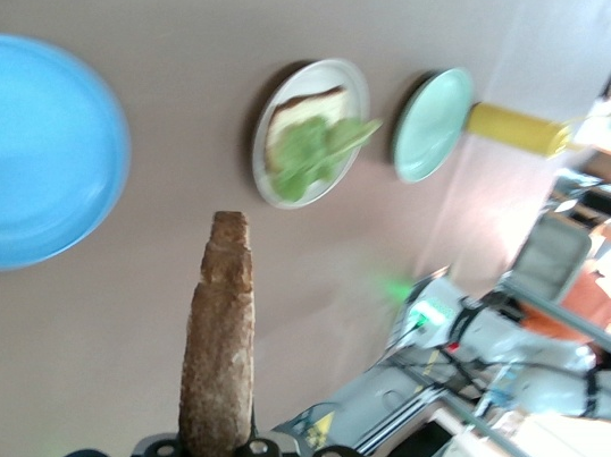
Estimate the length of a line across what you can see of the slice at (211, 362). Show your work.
Real size ≈ 2.0 cm
Endpoints: (182, 361), (254, 365)
Size in pixels = √((254 − 182)² + (365 − 361)²) = 72 px
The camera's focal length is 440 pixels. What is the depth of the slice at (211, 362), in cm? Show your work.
Depth = focal length × real size / size in pixels = 440 × 2.0 / 72 = 12.2 cm
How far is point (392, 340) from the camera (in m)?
1.252
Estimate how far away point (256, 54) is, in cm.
49.6
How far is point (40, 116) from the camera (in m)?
0.379
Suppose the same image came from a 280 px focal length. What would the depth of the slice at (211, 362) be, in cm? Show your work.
Depth = focal length × real size / size in pixels = 280 × 2.0 / 72 = 7.8 cm
